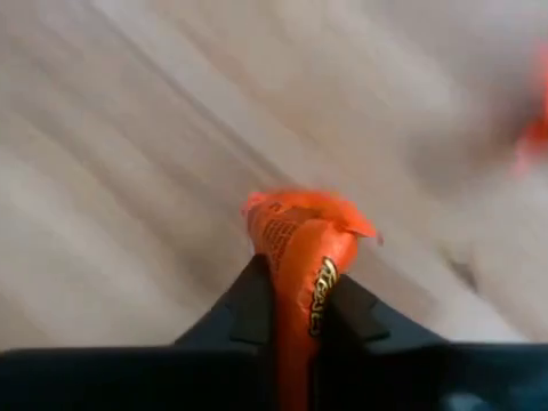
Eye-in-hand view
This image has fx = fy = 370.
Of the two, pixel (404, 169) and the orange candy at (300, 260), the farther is pixel (404, 169).
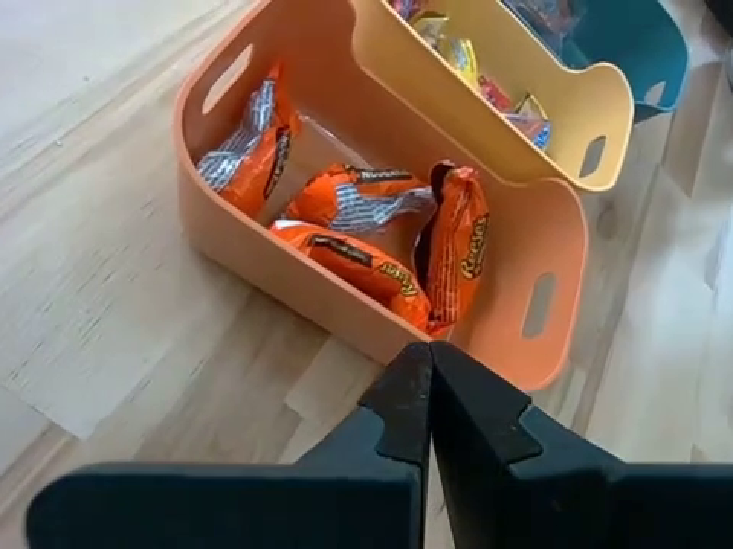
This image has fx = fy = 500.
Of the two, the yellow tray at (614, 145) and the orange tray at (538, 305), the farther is the yellow tray.
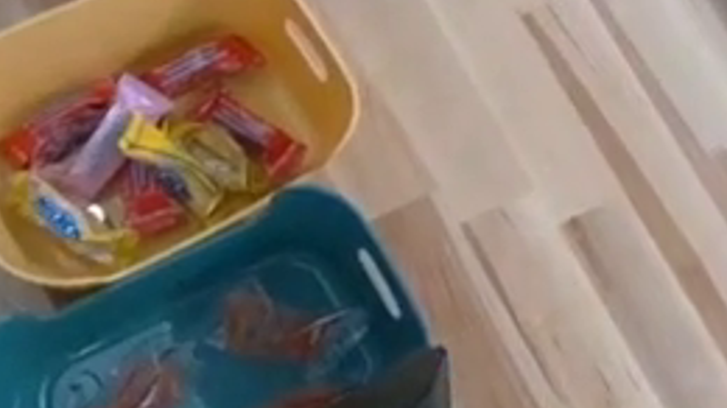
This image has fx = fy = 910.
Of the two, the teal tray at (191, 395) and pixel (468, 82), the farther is pixel (468, 82).
